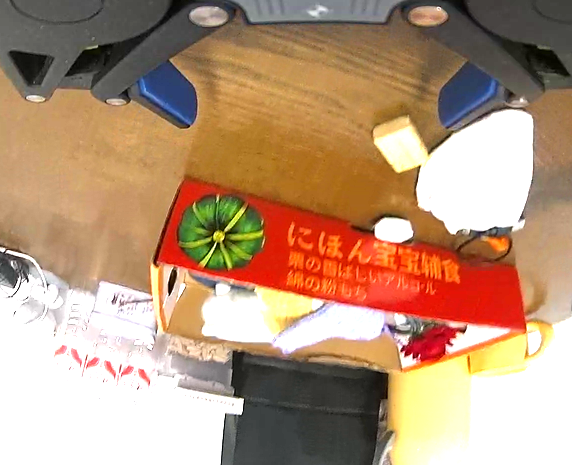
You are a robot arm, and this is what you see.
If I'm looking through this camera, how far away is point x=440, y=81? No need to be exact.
17 centimeters
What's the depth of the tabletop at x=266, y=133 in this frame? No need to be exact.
22 centimeters
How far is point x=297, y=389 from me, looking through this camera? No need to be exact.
57 centimeters
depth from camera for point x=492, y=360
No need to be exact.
46 centimeters
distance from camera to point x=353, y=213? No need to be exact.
28 centimeters
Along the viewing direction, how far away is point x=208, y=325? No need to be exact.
33 centimeters
